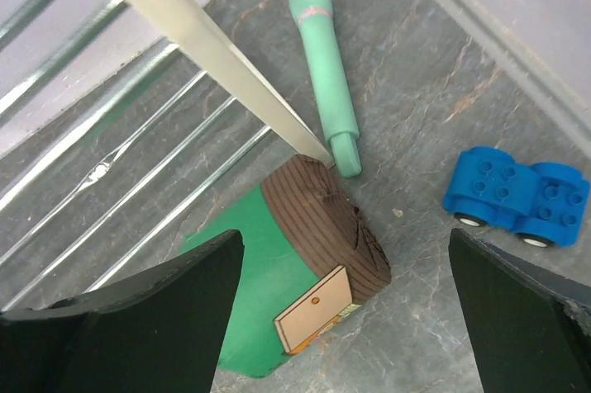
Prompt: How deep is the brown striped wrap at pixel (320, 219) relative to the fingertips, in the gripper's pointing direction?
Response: 1.7 inches

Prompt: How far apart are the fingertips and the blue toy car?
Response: 6.3 inches

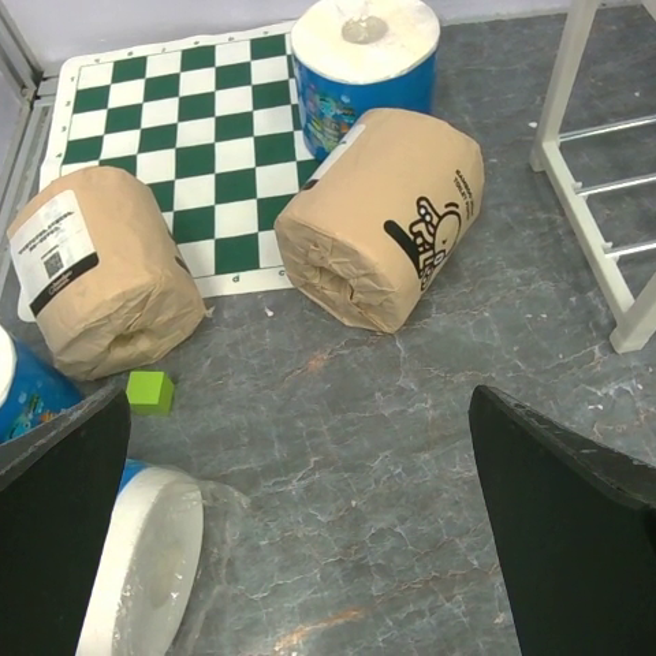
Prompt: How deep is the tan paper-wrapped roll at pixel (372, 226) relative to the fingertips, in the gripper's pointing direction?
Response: 7.8 inches

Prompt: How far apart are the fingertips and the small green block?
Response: 11.1 inches

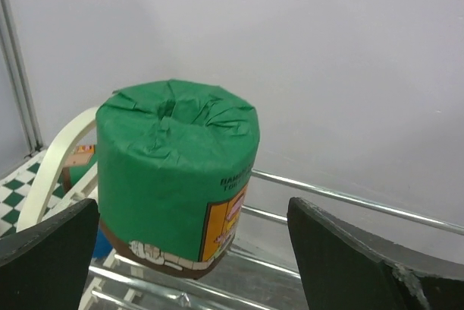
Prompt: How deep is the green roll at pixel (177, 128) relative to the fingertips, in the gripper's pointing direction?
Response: 2.7 inches

